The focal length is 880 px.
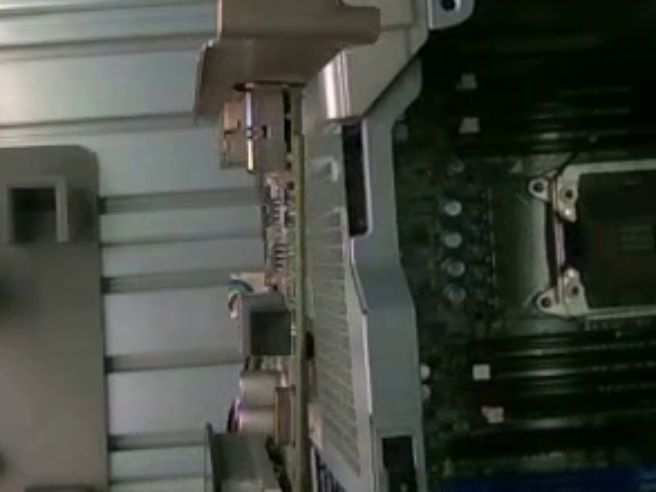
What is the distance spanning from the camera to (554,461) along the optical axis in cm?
44.1

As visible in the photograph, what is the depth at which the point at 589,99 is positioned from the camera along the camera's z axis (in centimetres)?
44.7

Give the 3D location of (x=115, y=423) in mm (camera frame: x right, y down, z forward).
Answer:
(-106, 89, 430)

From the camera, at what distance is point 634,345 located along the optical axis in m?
0.45

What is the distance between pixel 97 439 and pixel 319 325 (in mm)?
135

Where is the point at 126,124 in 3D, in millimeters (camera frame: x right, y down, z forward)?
(-101, -61, 434)

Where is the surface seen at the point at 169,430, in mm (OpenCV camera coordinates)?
(-80, 93, 433)

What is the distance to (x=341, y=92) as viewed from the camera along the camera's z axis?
11.26 inches

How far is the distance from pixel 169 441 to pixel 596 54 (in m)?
0.28

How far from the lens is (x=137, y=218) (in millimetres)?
434

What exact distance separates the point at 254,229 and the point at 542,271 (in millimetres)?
141

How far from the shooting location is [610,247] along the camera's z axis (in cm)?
44.7

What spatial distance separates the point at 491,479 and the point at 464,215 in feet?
0.42

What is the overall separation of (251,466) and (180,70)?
0.32 metres

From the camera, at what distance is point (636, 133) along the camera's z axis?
450mm

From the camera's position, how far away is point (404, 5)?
0.926ft

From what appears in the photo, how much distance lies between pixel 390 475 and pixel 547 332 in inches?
7.38

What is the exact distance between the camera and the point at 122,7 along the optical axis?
0.43 meters
